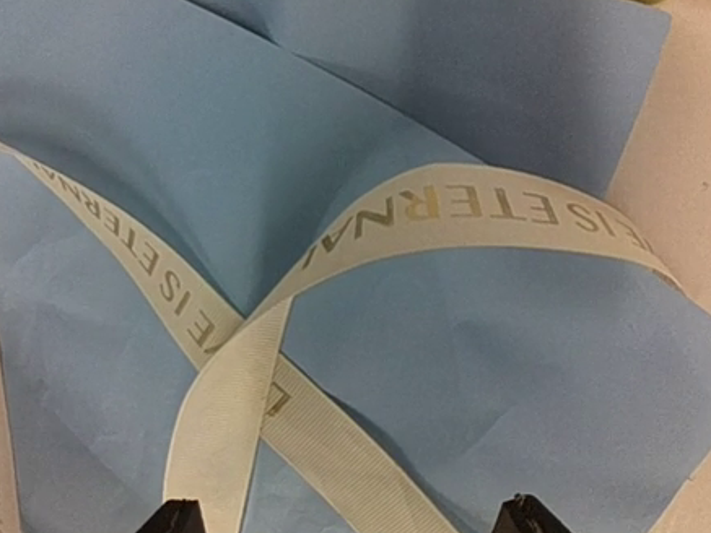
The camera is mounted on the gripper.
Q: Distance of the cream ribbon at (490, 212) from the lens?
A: That's 11.3 cm.
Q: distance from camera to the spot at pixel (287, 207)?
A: 13.8 cm or so.
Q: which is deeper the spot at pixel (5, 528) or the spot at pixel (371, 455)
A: That would be the spot at pixel (5, 528).
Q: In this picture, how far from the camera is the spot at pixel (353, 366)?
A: Roughly 13.8 cm.
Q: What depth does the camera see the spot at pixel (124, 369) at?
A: Close to 16.0 cm.
